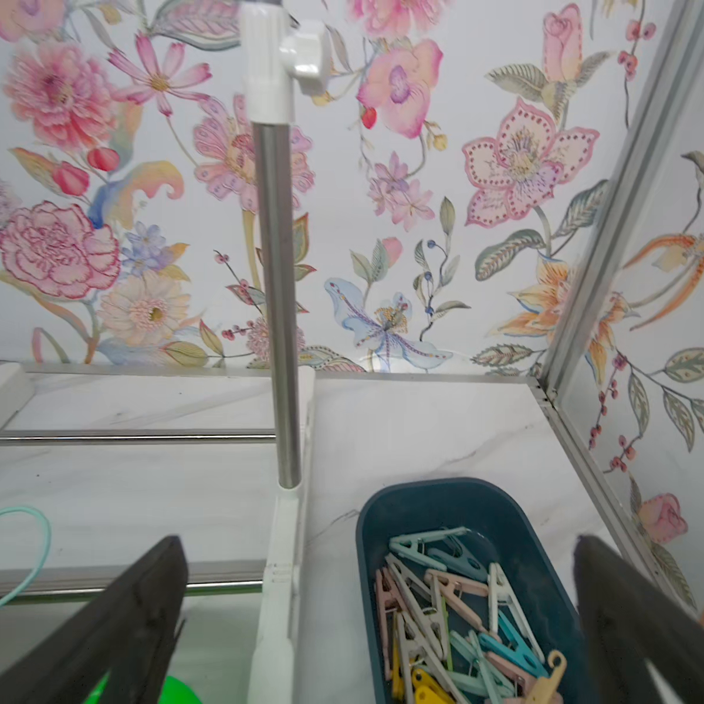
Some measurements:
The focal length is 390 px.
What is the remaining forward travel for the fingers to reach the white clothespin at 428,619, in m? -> 0.133 meters
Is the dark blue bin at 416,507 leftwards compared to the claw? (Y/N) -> N
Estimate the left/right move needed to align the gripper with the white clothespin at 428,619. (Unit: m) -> 0.040 meters to the right
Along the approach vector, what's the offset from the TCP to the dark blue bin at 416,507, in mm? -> 224 millimeters
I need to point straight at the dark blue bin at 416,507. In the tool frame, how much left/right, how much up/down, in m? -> 0.037 meters to the right, then 0.234 meters down
